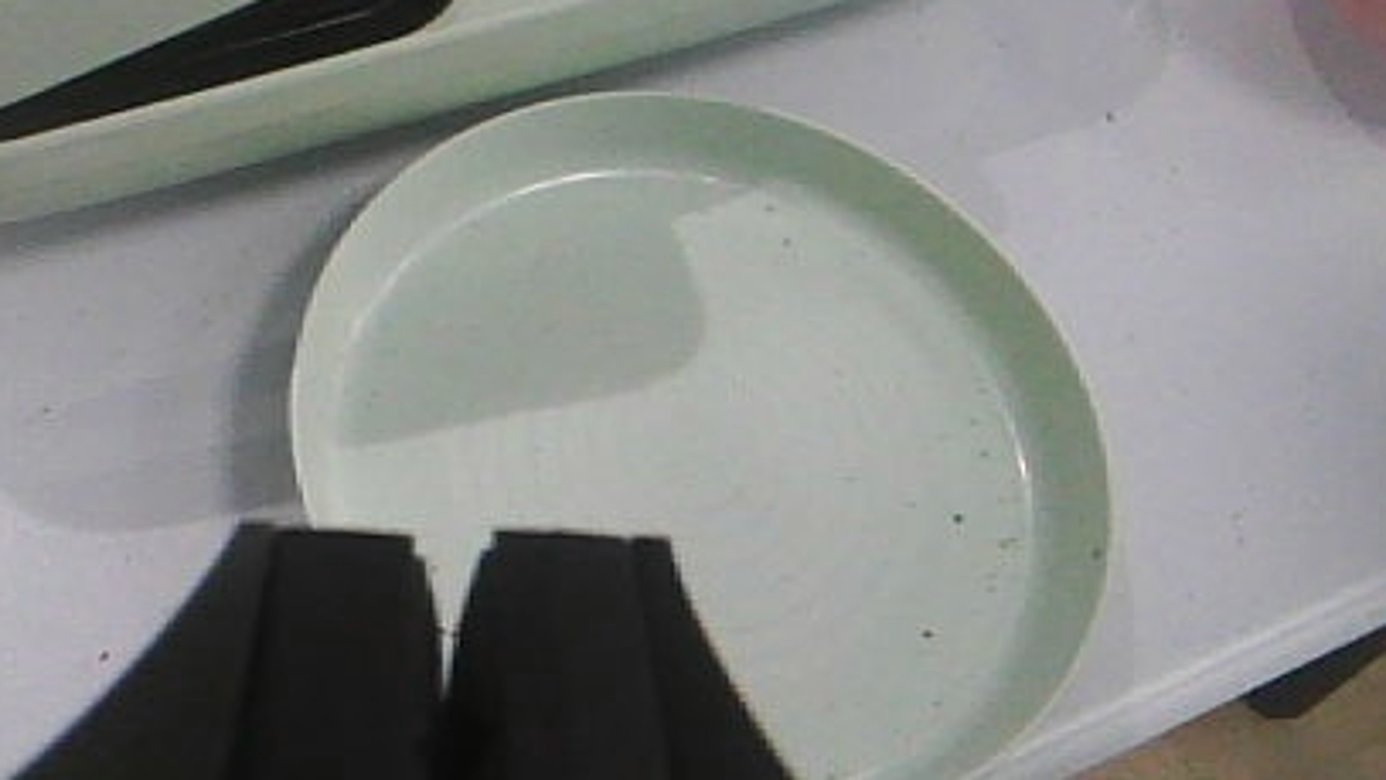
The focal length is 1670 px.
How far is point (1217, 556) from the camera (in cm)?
39.2
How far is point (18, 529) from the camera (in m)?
0.36
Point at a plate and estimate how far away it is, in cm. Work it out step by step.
Pixel: (693, 321)
Edges: (357, 221), (1091, 617)
Size in the image = √((1091 − 357)² + (617 − 221)²) = 834 px
Real size ≈ 18.5 cm
Distance = focal length × real size ÷ size in the image = 1670 × 18.5 ÷ 834 = 37.0 cm
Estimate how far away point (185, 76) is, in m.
0.36
